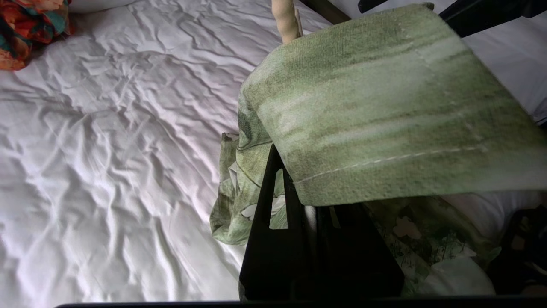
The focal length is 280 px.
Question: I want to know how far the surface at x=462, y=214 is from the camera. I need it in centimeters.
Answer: 49.9 centimeters

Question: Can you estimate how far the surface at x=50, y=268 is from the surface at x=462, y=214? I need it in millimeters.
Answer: 681 millimeters

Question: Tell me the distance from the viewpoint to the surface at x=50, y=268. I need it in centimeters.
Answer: 40.8 centimeters

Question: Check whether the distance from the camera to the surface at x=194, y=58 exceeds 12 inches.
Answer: yes

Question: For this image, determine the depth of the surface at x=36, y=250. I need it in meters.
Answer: 0.420 meters

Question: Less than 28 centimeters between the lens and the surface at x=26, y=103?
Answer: no

